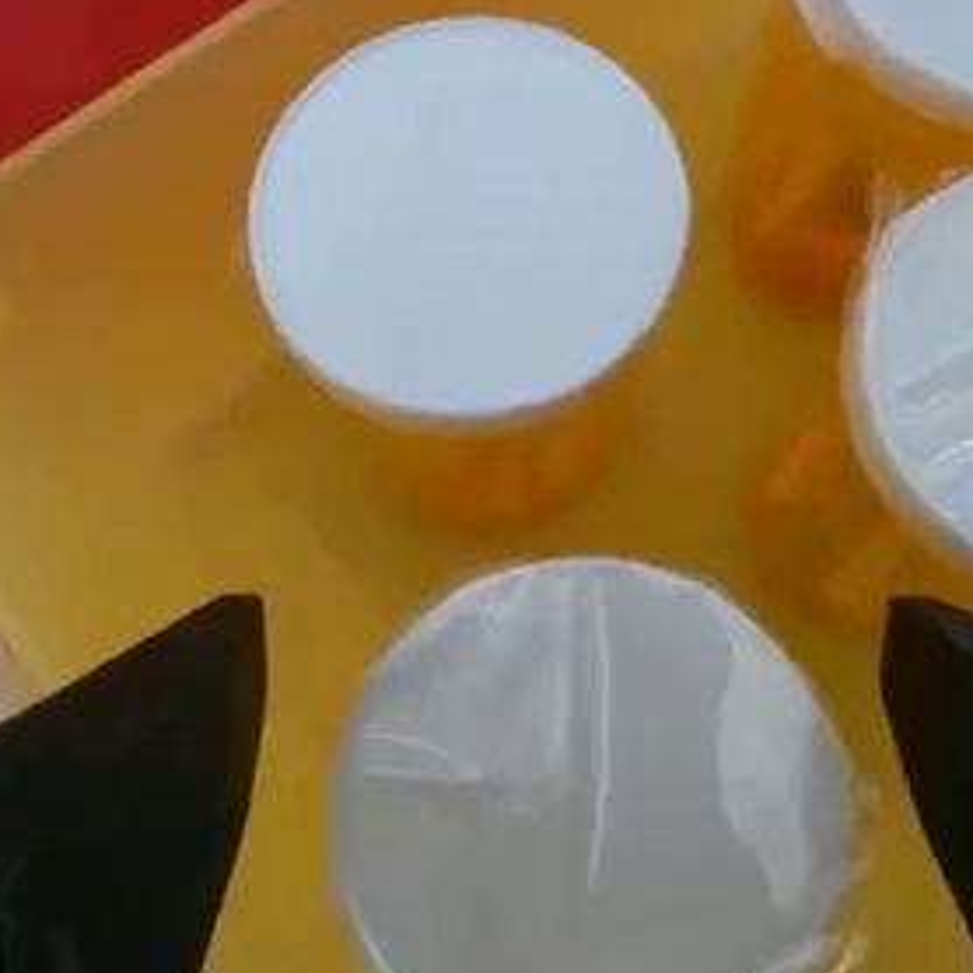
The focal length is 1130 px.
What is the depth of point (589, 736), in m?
0.10
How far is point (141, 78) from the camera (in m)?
0.12
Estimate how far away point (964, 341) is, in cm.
10.9
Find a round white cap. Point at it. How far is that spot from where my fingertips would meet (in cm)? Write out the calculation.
Where the fingertips would meet: pixel (582, 648), depth ≈ 10.9 cm
Round white cap: pixel (596, 813), depth ≈ 9.7 cm
Ahead = object depth - fingertip depth = 9.7 - 10.9 = -1.2 cm
Right of the fingertips ≈ 0.0 cm
Down from the fingertips ≈ 1.2 cm
Straight-line distance = sqrt(ahead^2 + right^2 + down^2) = sqrt((-1.2)^2 + 0.0^2 + 1.2^2) = 1.7 cm
